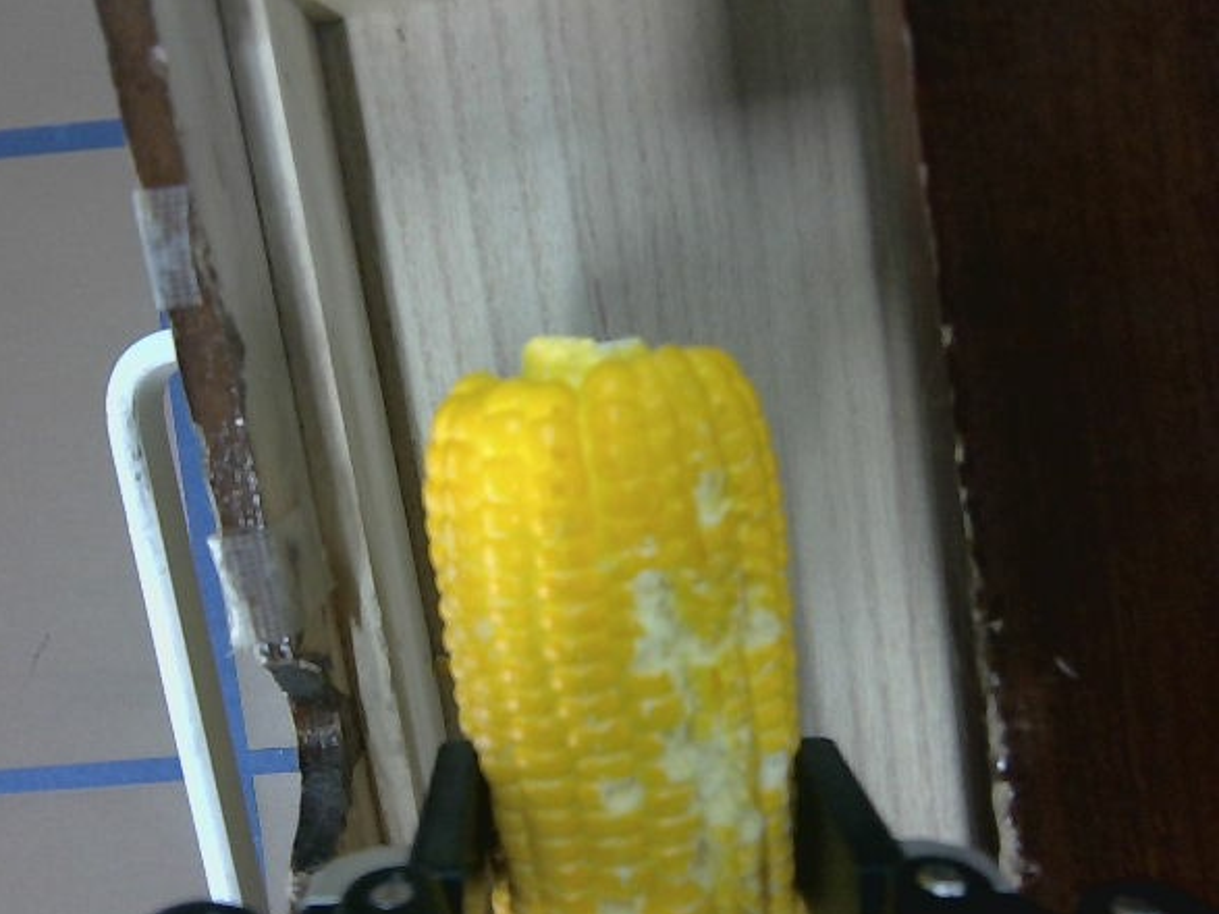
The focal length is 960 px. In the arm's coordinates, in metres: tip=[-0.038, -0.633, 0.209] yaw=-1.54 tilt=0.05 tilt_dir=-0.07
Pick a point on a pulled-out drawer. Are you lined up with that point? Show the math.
Pulled-out drawer: at (574, 154)
Spot straight below the gripper: (634, 793)
Error right in the image ≈ -0.006 m
Error up in the image ≈ 0.124 m
Image right, in the arm's axes = (cos(yaw), sin(yaw)) = (cos(-1.54), sin(-1.54)) = (0.031, -1.000)
Image up, in the arm's axes = (-sin(yaw), cos(yaw)) = (1.000, 0.031)
Move = error right * image right + error up * image up = -0.006 * (0.031, -1.000) + 0.124 * (1.000, 0.031) = (0.124, 0.010) m
Goal = tip + move = (-0.038, -0.633) + (0.124, 0.010) = (0.086, -0.623) m
Distance to move = sqrt(0.124^2 + 0.010^2) = 0.124 m
Lined up (within 0.02 m)? 0.124 >= 0.02, so no
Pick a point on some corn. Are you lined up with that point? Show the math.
Corn: at (617, 609)
Spot straight below the gripper: (634, 793)
Error right in the image ≈ -0.004 m
Error up in the image ≈ 0.038 m
Image right, in the arm's axes = (cos(yaw), sin(yaw)) = (cos(-1.54), sin(-1.54)) = (0.031, -1.000)
Image up, in the arm's axes = (-sin(yaw), cos(yaw)) = (1.000, 0.031)
Move = error right * image right + error up * image up = -0.004 * (0.031, -1.000) + 0.038 * (1.000, 0.031) = (0.038, 0.005) m
Goal = tip + move = (-0.038, -0.633) + (0.038, 0.005) = (0.000, -0.628) m
Distance to move = sqrt(0.038^2 + 0.005^2) = 0.038 m
Lined up (within 0.02 m)? 0.038 >= 0.02, so no
